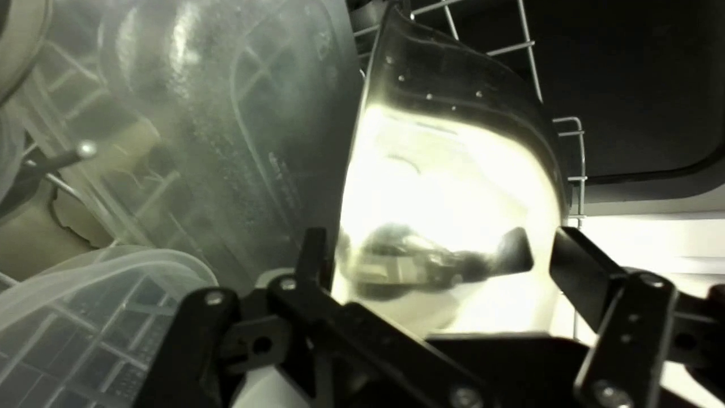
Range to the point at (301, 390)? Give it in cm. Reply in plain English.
From the lens, the point at (301, 390) is about 10.8cm away.
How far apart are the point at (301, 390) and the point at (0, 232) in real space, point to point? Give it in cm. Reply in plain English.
The real-world distance between the point at (301, 390) and the point at (0, 232) is approximately 11.6cm.
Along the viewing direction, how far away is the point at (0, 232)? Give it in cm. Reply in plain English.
The point at (0, 232) lies at roughly 13.8cm from the camera.
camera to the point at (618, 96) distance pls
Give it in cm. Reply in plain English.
The point at (618, 96) lies at roughly 36.3cm from the camera.
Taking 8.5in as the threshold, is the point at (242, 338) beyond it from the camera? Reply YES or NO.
NO
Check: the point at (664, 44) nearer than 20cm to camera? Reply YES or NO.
NO
